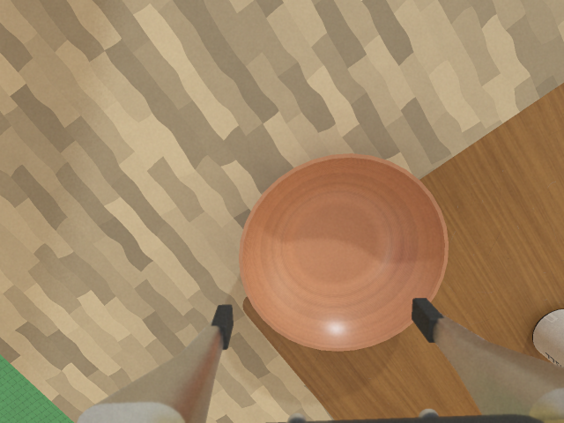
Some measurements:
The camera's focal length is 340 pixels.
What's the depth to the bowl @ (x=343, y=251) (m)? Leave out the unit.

0.306

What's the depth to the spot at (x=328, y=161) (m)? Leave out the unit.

0.254

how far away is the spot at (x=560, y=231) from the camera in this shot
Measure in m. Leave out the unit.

0.311

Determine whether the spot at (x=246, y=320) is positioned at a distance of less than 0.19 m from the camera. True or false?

False

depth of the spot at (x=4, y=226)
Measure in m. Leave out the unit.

0.296

